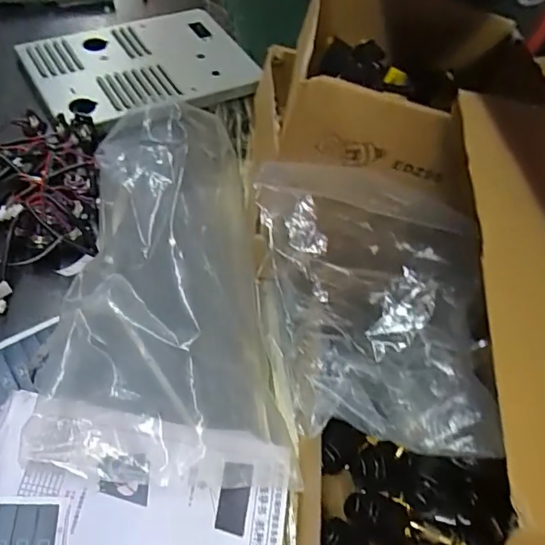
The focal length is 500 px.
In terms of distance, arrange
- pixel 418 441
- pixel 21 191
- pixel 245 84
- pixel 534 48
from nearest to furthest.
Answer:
pixel 418 441
pixel 21 191
pixel 534 48
pixel 245 84

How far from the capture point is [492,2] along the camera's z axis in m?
0.530

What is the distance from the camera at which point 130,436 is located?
35.4cm

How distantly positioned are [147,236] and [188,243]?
13.2 cm

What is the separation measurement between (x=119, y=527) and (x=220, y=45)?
0.610 metres

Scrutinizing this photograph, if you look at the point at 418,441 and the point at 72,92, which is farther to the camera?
the point at 72,92

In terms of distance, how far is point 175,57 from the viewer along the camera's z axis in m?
0.679

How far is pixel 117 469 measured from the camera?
0.329 m

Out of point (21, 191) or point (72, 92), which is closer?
point (21, 191)

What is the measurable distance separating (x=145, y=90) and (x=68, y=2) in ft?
0.857

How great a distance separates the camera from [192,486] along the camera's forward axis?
344 mm

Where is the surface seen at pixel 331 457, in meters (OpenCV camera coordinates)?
(0.043, 0.137, 0.363)

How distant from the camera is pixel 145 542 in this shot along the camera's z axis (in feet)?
1.042

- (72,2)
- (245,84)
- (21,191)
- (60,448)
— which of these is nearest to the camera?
(60,448)

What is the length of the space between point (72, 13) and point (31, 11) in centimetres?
5.9

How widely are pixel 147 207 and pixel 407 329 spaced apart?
0.216 m

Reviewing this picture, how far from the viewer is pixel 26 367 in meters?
0.382

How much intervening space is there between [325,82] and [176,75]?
0.384 m

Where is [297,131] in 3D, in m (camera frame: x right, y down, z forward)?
(0.014, -0.091, 0.349)

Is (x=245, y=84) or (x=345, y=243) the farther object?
(x=245, y=84)

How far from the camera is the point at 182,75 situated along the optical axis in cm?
65.6

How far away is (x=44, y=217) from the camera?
443mm

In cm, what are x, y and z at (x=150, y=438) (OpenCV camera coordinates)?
(-9.2, 12.5, 35.5)
